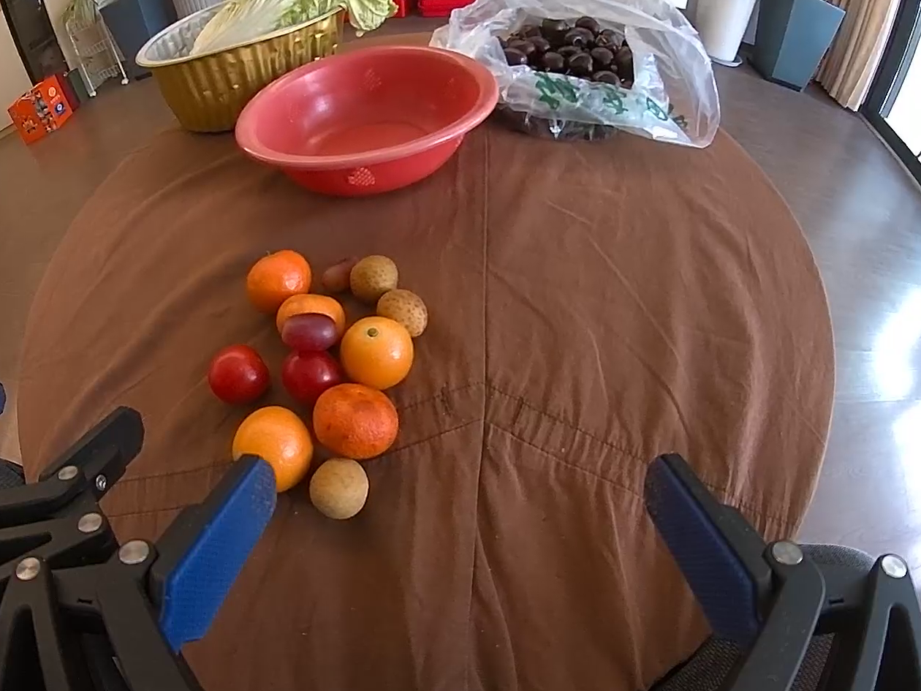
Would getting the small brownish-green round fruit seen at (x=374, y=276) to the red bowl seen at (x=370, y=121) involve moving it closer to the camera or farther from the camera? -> Farther
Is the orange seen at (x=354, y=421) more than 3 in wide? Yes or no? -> No
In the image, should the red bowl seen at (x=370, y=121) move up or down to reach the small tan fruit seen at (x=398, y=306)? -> Down
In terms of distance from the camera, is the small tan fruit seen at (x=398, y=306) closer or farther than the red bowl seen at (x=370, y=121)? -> Closer
